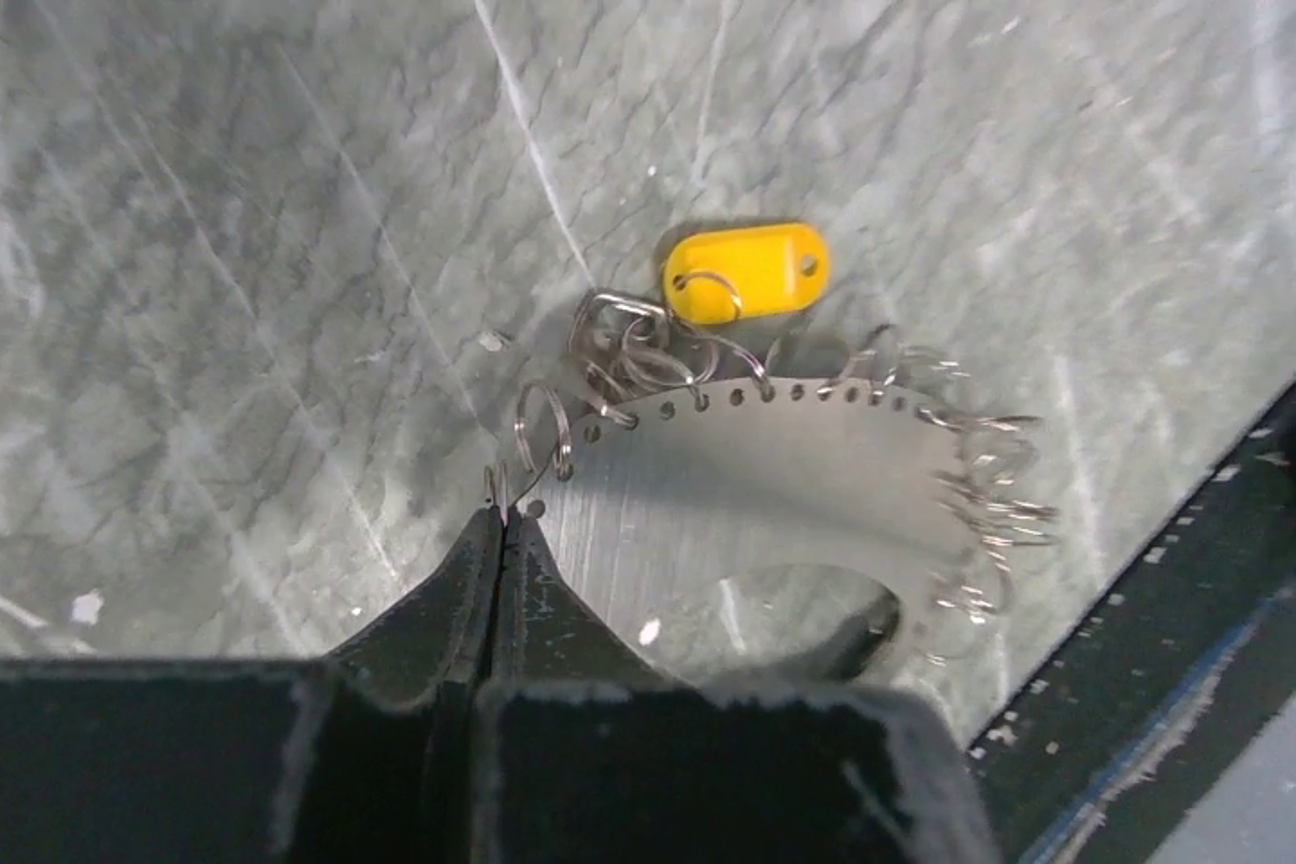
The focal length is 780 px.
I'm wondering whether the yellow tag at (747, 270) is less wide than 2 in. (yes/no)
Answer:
Yes
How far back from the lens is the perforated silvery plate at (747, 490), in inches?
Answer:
8.3 in
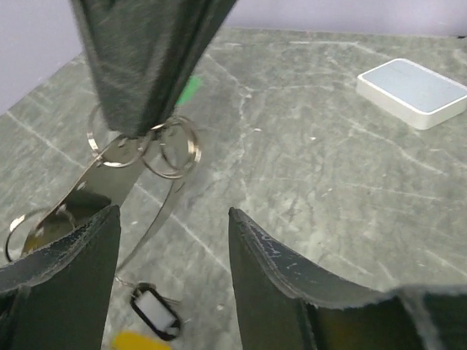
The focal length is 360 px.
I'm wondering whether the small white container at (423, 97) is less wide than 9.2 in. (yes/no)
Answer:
Yes
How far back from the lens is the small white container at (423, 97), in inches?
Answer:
15.8 in
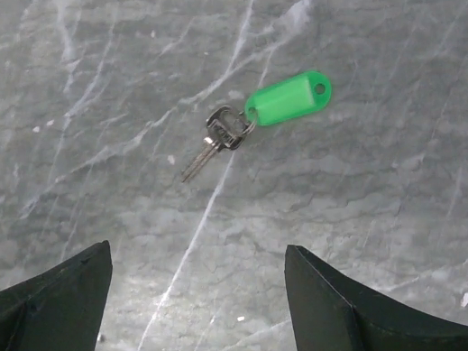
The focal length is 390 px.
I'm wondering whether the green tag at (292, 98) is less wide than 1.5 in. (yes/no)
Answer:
Yes
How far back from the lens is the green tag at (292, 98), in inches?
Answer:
8.7 in
